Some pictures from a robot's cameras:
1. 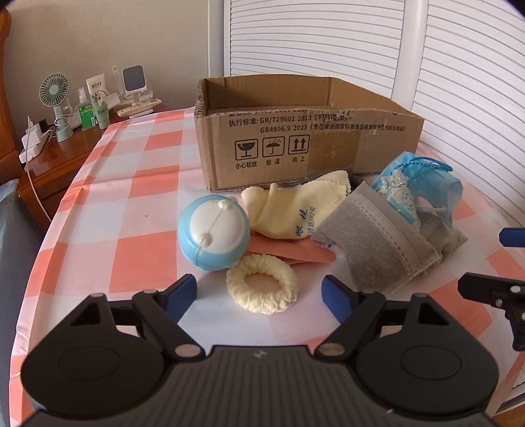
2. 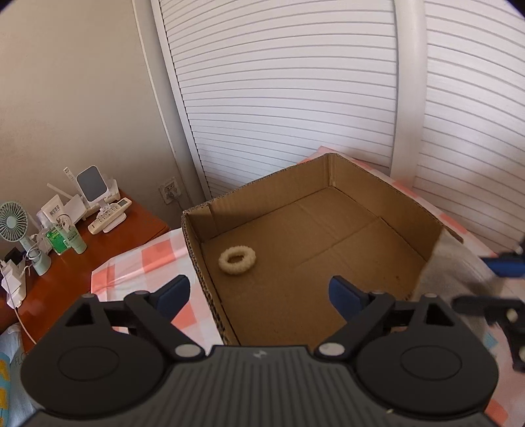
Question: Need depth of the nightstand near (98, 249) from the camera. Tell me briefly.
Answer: Approximately 0.488m.

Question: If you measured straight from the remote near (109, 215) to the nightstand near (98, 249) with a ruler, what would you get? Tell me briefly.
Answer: Around 0.096m.

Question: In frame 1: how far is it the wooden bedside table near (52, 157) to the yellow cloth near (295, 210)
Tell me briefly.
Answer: 0.629m

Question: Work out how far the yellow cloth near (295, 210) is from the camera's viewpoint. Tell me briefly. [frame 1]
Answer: Around 0.195m.

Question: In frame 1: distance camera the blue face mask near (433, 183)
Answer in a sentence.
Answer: I'd say 0.169m.

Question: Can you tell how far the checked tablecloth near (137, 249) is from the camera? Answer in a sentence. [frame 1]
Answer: It's about 0.183m away.

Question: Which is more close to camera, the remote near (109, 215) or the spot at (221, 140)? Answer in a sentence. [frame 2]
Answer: The remote near (109, 215) is closest.

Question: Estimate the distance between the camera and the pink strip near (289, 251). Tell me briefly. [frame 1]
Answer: Roughly 0.176m.

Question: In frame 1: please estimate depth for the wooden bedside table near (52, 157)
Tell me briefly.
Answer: Close to 0.444m.

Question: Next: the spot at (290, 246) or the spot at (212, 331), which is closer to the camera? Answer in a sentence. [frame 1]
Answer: The spot at (212, 331) is closest.

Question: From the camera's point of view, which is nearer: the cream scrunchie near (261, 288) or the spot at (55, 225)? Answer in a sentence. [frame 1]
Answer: That's the cream scrunchie near (261, 288).

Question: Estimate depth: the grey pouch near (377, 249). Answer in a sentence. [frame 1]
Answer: I'd say 0.150m.

